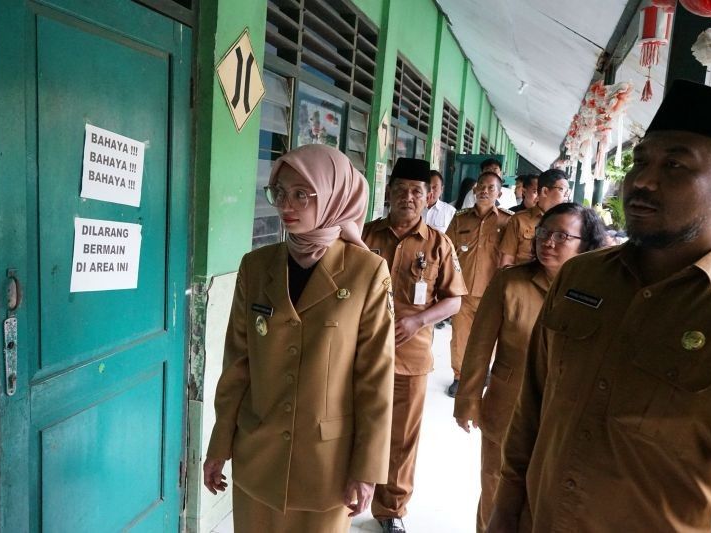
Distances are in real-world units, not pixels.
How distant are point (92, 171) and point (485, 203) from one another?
3596 mm

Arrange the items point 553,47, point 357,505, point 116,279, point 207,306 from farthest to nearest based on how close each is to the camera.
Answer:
1. point 553,47
2. point 207,306
3. point 116,279
4. point 357,505

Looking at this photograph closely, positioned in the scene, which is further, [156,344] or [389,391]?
[156,344]

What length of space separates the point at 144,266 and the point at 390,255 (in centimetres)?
127

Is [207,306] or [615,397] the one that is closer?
[615,397]

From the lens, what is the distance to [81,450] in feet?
5.73

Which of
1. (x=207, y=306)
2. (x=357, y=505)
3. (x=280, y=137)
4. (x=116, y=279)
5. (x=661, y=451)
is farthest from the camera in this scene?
(x=280, y=137)

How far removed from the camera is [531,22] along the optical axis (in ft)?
16.2

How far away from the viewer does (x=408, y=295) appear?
2661 mm

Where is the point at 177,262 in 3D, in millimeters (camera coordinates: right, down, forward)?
(-778, -17, 2214)

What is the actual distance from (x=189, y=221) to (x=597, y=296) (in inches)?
67.1

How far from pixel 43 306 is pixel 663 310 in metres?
1.66

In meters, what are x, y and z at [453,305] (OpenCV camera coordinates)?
(0.51, 0.20, 2.67)

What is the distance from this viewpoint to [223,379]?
1.63m

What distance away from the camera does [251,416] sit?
158 centimetres

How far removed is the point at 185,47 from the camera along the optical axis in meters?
2.12

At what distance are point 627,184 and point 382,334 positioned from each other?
2.53 ft

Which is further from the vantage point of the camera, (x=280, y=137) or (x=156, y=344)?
(x=280, y=137)

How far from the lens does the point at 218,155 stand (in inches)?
90.8

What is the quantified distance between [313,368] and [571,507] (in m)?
0.73

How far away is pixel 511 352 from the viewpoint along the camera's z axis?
6.85 ft

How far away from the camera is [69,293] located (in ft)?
5.38

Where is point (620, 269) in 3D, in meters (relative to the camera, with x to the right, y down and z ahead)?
(0.63, 0.01, 1.24)
